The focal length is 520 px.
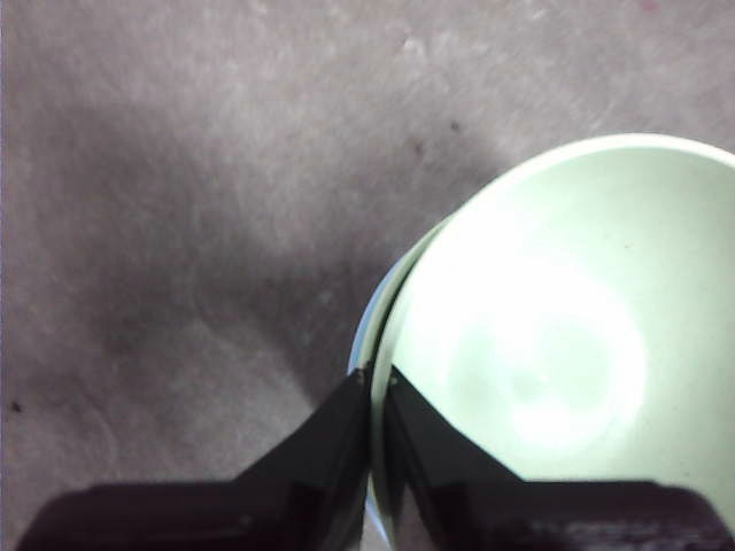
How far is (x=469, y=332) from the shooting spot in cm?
16.4

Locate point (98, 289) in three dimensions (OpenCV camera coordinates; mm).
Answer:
(-107, 5, 202)

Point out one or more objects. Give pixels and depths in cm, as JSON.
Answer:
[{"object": "top green bowl", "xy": [563, 346], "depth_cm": 17.0}]

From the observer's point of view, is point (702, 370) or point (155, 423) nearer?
point (702, 370)

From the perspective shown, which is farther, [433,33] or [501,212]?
[433,33]

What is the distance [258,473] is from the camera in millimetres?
79

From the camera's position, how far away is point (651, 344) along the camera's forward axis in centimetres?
16.8

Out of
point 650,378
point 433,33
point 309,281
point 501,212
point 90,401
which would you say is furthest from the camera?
point 433,33

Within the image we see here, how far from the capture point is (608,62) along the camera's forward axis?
0.30 m

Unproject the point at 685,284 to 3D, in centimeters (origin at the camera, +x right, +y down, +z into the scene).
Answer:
(9.4, 0.2, 16.0)

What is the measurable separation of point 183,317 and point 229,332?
0.061ft

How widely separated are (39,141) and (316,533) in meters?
0.21

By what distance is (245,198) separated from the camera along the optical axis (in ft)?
0.74

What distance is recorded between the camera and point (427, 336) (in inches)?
6.17

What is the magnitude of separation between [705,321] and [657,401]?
0.03 m

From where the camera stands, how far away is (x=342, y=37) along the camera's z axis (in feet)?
0.85

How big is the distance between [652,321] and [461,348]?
62mm

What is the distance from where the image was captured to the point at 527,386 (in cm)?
17.0
